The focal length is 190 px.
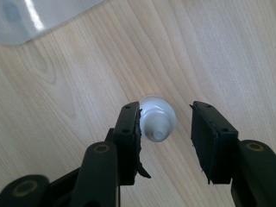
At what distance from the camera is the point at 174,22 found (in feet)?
0.56

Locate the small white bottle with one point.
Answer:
[156,118]

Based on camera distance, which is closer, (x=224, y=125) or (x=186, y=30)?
(x=224, y=125)

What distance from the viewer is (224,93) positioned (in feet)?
0.59

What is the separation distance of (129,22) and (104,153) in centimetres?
13.9

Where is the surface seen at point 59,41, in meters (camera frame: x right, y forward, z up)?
(-0.071, 0.176, 0.057)

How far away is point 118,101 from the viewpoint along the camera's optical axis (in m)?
0.18

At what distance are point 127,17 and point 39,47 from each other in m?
0.09

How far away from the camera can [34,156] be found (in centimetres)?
19.3

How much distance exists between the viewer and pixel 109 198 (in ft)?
0.16

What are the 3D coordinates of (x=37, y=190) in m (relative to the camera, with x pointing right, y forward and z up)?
(-0.028, 0.054, -0.024)

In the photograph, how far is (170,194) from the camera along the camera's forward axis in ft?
0.65

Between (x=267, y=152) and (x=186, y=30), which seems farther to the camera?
(x=186, y=30)

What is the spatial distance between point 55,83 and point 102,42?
58 mm

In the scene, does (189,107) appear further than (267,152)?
Yes

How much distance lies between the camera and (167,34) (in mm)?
173

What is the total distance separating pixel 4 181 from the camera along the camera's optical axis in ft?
0.65

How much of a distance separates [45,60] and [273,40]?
0.713 feet
